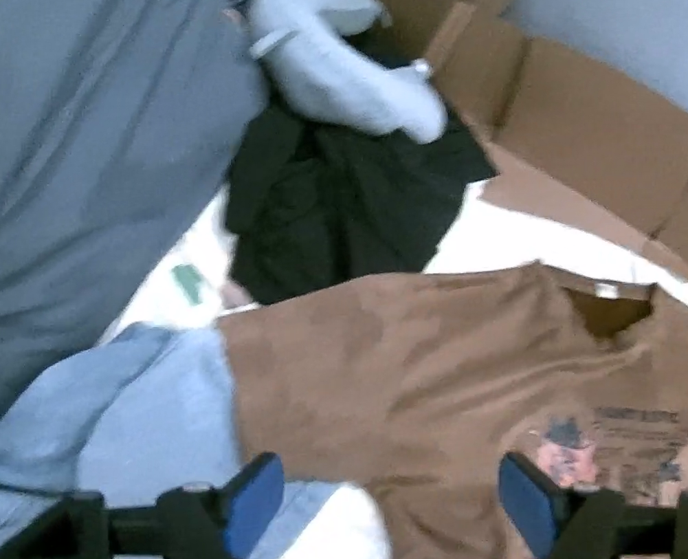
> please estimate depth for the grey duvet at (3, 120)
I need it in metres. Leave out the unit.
0.289
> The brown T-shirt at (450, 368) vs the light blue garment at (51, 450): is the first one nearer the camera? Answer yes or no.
no
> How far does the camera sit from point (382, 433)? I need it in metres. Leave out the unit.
0.458
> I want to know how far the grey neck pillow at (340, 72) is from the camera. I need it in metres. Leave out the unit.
0.486
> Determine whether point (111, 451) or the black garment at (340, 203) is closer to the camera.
point (111, 451)
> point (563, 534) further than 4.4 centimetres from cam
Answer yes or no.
yes
